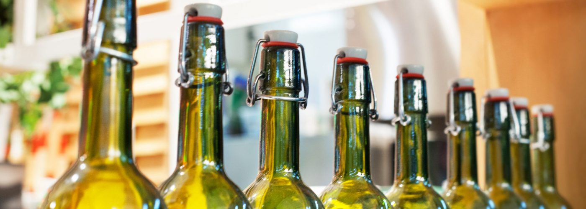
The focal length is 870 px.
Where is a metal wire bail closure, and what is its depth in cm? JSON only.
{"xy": [183, 58], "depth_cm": 61.9}
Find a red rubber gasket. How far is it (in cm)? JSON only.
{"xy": [280, 44], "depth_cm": 68.2}
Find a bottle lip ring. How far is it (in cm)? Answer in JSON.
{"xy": [204, 19], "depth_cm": 62.9}
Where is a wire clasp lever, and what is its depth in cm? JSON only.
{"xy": [262, 75], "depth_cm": 67.9}
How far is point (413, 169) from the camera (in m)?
0.811
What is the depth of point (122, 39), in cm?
57.5
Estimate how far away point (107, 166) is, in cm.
59.9
